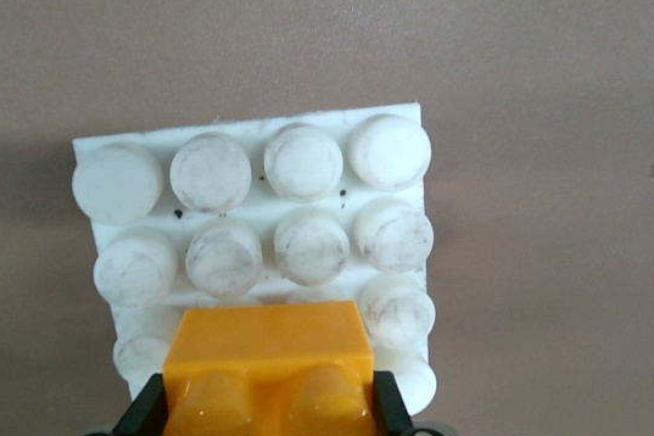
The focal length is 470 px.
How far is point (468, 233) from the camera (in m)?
0.200
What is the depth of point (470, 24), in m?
0.178
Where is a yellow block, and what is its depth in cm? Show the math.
Pixel: (260, 375)
Edges: (168, 399), (370, 389)
Apparent size = sqrt((370 - 168)^2 + (399 - 389)^2) = 202 px
True size ≈ 5.9 cm
Depth = focal length * true size / apparent size = 470 * 5.9 / 202 = 13.7 cm
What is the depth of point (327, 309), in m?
0.164
